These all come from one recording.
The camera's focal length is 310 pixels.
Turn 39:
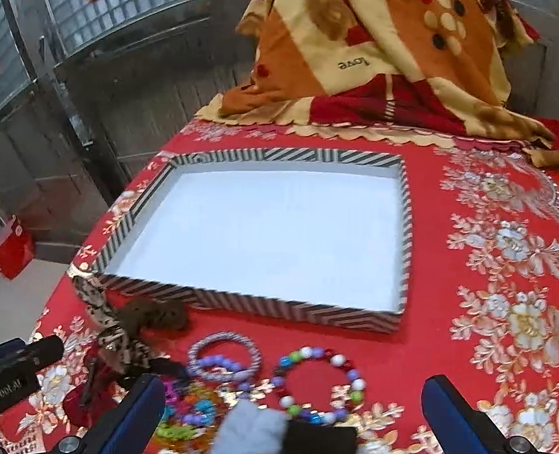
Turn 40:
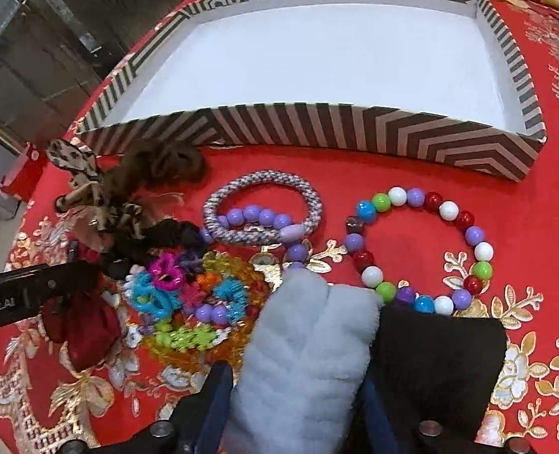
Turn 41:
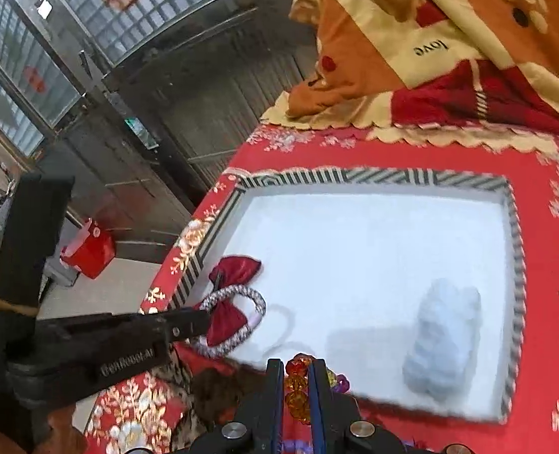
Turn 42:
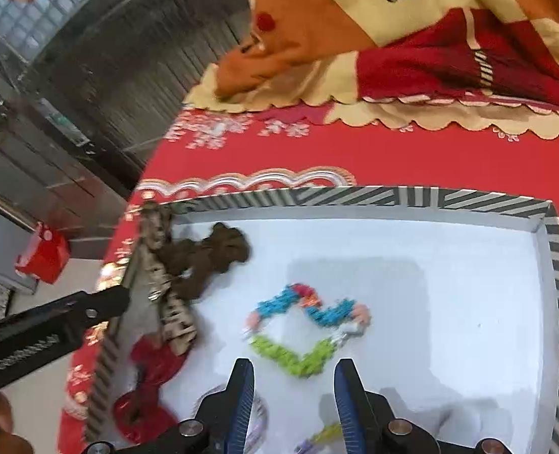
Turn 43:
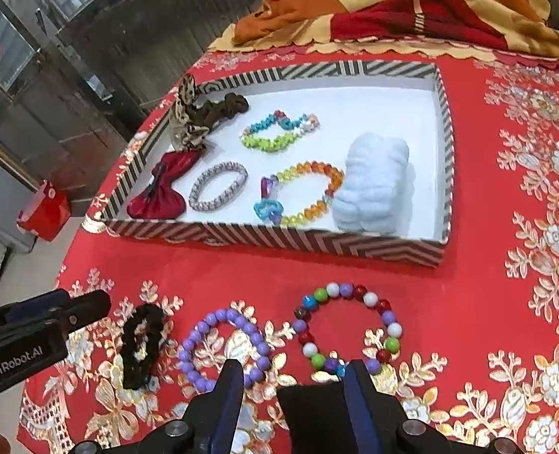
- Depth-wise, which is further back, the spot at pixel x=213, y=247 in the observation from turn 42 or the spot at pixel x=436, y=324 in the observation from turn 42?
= spot at pixel x=213, y=247 in the observation from turn 42
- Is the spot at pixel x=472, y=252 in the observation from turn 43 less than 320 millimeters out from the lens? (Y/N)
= Y
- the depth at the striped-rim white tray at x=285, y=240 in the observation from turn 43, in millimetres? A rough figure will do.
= 223
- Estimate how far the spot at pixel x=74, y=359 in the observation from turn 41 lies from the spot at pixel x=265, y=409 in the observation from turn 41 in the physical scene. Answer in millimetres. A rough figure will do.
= 77
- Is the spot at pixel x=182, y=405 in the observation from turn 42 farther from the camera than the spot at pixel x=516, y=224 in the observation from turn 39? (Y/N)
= N
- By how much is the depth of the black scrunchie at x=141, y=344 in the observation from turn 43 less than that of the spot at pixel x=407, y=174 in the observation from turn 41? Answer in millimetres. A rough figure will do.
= 67
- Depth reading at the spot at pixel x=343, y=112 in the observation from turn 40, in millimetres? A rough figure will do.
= 142
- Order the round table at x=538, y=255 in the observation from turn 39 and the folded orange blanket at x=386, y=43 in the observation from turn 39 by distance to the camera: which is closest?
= round table
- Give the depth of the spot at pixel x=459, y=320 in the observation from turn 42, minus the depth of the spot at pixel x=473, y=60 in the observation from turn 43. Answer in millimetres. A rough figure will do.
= -165
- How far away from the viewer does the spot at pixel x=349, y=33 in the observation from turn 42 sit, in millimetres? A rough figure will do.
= 314
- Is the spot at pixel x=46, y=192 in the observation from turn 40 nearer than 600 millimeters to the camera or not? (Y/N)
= Y
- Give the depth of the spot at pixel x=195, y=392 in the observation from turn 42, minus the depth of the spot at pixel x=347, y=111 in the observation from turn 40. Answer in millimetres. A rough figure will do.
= 60
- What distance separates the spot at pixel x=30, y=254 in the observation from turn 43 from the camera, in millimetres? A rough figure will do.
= 2086
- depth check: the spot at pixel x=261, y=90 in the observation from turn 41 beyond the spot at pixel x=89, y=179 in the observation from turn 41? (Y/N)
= N
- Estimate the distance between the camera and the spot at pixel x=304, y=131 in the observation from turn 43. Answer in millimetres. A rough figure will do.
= 310
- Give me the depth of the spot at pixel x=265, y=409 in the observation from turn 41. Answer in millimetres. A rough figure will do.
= 81
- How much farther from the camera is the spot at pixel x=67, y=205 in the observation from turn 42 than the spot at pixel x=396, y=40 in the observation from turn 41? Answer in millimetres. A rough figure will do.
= 996
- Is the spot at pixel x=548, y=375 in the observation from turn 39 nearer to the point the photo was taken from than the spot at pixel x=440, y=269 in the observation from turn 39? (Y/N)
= Y
